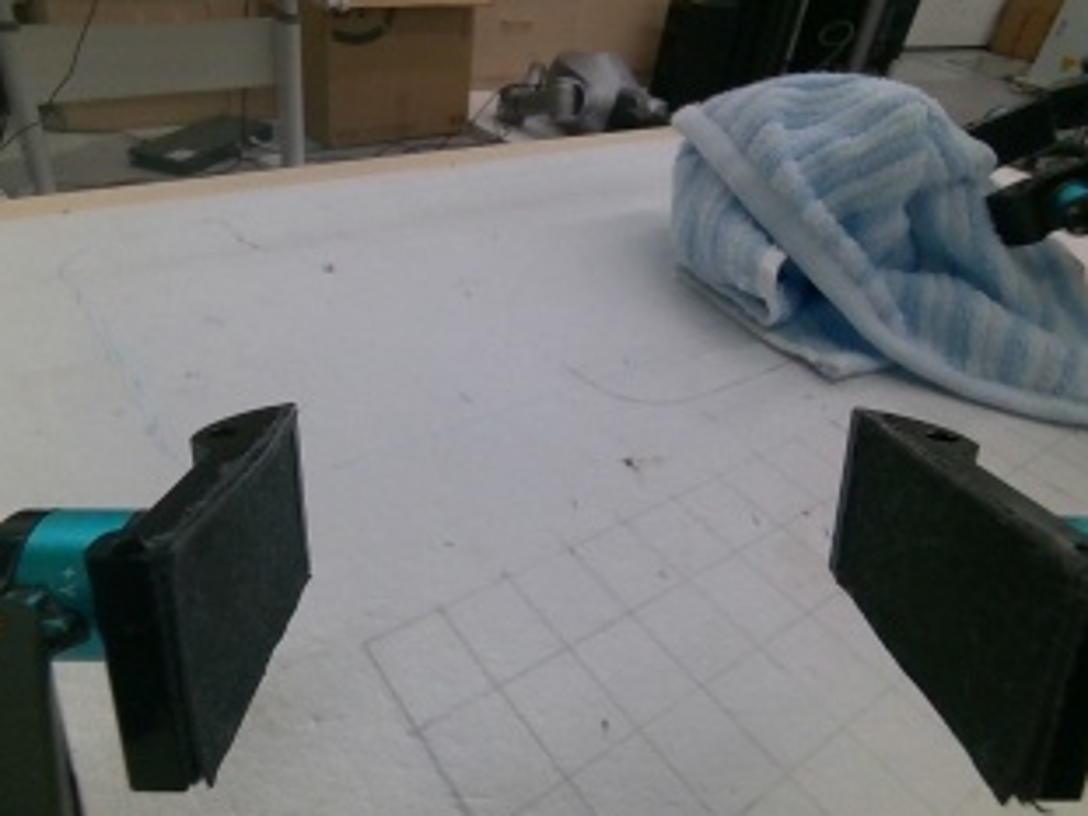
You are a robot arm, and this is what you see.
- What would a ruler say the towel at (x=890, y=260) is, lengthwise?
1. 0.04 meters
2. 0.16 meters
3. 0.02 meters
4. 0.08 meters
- 2.
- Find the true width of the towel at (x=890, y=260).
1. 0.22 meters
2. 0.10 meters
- 2.
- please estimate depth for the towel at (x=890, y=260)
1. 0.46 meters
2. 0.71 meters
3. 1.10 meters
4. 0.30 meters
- 4.
